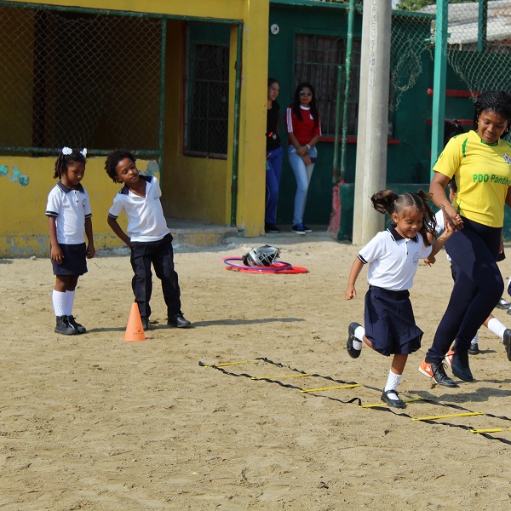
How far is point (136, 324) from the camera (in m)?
8.80
